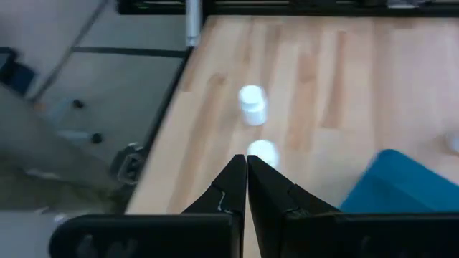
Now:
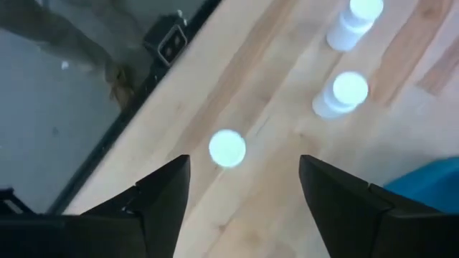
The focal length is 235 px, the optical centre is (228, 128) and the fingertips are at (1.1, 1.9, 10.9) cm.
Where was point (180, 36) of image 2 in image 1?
[135, 160]
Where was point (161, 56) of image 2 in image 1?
[125, 180]
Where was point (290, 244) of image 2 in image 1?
out of view
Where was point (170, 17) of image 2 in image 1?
[124, 150]
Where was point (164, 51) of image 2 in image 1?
[127, 175]
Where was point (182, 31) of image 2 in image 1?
[136, 156]
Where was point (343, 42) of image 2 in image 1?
[255, 119]
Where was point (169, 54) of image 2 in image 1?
[132, 174]
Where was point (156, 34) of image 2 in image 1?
[117, 165]
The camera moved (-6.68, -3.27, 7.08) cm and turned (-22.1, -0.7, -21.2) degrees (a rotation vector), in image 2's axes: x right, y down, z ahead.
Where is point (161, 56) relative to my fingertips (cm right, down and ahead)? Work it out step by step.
Match in image 1: (125, 180)
Lens distortion: small
Without the rotation = (125, 180) rotated by (22.1, 0.7, 21.2) degrees = (131, 49)
Disparity in x = 131 - 161 = -30 px
Pixels from centre = 131 - 228 = -97 px
Depth = (focal length * move right - pixels from centre * move ahead) / disparity = (235 * (-6.68) - (-97) * 7.08) / (-30) = (-1569.8 - (-686.76)) / (-30) = -883.04 / (-30) = 29.4 cm
Right of the camera: about -8.4 cm
Down from the camera: about -9.2 cm
From the fingertips = (right, down, depth) - fingertips = (-8.4, -9.2, 29.4) - (1.1, 1.9, 10.9) = (-9.5, -11.1, 18.5) cm
Between the fingers? no
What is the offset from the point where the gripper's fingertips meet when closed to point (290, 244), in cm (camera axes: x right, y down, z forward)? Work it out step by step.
Match in image 1: out of view, so can't triangulate
Depth: about 28.2 cm
Right of the camera: about 7.6 cm
Down from the camera: about 14.0 cm
From the fingertips = (right, down, depth) - fingertips = (7.6, 14.0, 28.2) - (1.1, 1.9, 10.9) = (6.5, 12.1, 17.3) cm
Between the fingers? no
